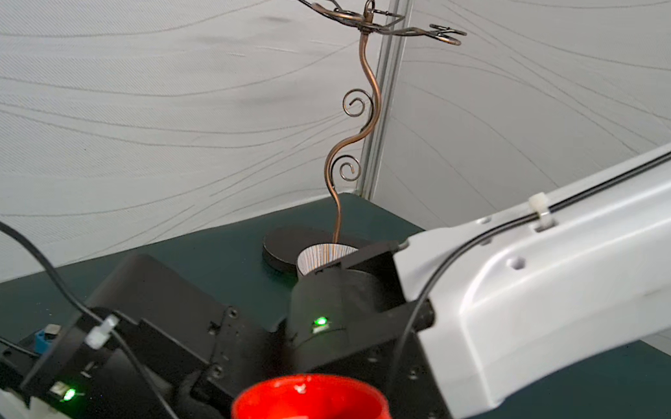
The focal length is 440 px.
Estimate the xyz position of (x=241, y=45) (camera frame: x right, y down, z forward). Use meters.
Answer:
(-0.138, -0.220, 0.645)

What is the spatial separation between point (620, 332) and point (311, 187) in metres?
0.713

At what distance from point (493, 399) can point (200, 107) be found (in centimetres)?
56.9

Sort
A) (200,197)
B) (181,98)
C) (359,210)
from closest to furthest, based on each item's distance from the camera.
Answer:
(181,98) < (200,197) < (359,210)

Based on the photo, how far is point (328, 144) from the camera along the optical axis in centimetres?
85.1

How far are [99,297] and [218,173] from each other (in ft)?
1.790

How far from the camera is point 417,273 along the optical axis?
0.185 metres

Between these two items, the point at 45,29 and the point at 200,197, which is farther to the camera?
the point at 200,197

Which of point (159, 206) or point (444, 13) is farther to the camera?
point (444, 13)

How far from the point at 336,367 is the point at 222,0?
0.566 m

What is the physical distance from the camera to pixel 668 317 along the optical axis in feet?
0.526

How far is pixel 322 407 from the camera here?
0.282 ft

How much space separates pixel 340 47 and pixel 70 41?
0.438 meters

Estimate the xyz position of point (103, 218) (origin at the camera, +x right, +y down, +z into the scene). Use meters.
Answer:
(-0.315, 0.013, 0.576)

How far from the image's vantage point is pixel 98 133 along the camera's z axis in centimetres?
53.9

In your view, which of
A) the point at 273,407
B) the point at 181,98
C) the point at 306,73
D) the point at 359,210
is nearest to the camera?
the point at 273,407

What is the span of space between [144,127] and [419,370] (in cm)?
53.5

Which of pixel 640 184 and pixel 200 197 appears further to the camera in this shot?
pixel 200 197

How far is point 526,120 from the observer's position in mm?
728

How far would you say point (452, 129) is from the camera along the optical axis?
32.01 inches

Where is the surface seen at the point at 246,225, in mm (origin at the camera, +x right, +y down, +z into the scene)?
(-151, 27, 725)

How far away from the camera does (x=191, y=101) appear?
61.6 centimetres

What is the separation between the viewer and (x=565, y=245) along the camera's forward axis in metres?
0.162
